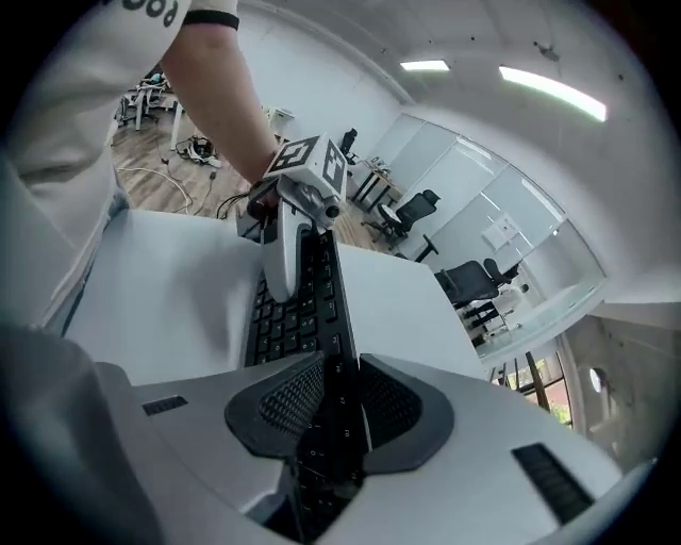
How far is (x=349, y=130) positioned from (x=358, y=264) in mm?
5005

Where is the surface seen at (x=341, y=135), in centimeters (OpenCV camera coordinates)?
(-0.6, -385.3, 356.0)

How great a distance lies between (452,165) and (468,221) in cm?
114.1

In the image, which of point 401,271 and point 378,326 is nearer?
point 378,326

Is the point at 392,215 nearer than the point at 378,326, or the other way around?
the point at 378,326

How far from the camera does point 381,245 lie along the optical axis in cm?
256.6

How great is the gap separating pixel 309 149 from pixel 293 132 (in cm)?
485.8

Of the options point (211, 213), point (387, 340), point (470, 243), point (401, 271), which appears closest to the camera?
point (387, 340)

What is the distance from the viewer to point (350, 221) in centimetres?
244.2

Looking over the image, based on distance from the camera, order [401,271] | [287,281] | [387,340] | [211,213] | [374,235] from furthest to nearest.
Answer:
[374,235] > [211,213] > [401,271] > [387,340] > [287,281]

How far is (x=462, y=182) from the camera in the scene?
6.694 feet

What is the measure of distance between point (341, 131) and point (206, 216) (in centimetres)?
433.0

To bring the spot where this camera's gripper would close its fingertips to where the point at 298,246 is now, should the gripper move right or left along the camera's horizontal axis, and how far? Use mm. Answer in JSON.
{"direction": "left", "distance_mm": 36}

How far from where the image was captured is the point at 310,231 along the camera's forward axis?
189 millimetres

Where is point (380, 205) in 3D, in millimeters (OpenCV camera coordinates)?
(619, -1125, 2387)

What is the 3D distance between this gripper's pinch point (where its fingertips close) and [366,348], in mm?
177

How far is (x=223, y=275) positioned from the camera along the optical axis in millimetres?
193

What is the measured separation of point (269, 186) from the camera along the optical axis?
0.150m

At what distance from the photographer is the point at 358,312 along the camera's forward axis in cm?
30.0

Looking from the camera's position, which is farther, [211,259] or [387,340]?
[387,340]

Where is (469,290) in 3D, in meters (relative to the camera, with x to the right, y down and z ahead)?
(1.094, 0.111, 1.157)

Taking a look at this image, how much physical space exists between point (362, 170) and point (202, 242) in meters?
4.928

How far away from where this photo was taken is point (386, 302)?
0.371 metres

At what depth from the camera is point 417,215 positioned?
2.310 meters

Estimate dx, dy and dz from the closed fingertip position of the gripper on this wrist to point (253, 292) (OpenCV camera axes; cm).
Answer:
(-11.4, -3.2, 10.0)

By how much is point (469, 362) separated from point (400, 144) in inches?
177.22

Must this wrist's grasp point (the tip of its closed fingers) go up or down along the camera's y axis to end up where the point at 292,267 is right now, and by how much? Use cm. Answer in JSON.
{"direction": "up", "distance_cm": 6.2}
